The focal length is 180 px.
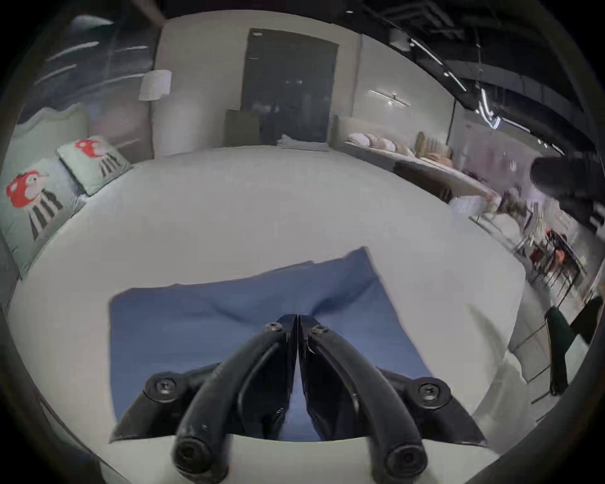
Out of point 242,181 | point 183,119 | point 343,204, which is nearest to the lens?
point 343,204

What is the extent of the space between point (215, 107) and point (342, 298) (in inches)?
112.47

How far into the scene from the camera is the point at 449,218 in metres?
0.431

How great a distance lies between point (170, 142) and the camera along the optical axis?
1846 mm

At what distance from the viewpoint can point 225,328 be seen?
135 mm

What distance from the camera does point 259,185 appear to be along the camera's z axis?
1.414ft

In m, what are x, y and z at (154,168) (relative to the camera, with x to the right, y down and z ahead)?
(-0.718, -0.356, 0.624)

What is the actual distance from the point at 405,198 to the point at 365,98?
3.207 m

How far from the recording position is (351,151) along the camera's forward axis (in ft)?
7.861

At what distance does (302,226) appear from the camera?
0.288m

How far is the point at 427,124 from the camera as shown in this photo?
119.85 inches

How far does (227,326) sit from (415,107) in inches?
186.27

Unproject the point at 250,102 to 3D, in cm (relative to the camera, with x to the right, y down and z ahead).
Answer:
(-76.4, -201.9, 201.5)

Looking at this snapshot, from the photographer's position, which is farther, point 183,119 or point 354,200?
point 183,119

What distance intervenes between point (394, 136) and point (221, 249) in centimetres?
387.4

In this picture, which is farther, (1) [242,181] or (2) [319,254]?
(1) [242,181]

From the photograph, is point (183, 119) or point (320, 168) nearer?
point (320, 168)

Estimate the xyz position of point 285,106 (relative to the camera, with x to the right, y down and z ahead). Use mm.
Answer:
(-271, -2061, 2224)

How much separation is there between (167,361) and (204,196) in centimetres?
35.2

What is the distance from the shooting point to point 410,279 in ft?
0.686

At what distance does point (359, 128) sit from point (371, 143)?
0.452m

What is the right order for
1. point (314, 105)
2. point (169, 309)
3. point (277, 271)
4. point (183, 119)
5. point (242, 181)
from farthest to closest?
1. point (314, 105)
2. point (183, 119)
3. point (242, 181)
4. point (277, 271)
5. point (169, 309)

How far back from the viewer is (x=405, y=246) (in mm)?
271
